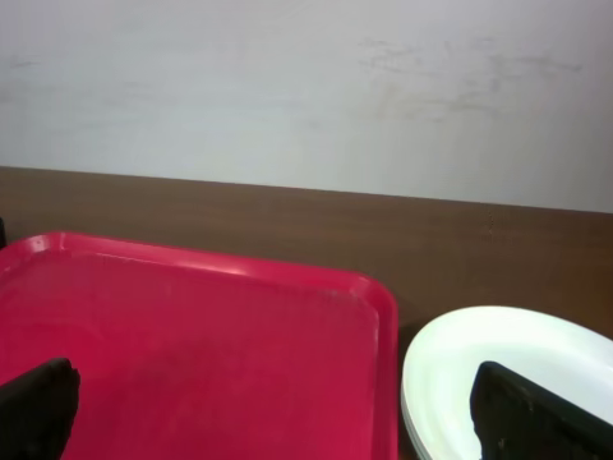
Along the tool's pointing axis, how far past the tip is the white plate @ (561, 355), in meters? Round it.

0.17m

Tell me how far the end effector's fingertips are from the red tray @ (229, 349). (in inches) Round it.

10in

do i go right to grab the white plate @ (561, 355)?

yes

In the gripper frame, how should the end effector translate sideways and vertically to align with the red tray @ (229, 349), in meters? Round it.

left by 0.04m and down by 0.16m

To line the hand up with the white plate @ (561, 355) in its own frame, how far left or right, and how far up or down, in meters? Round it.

right by 0.22m and down by 0.15m

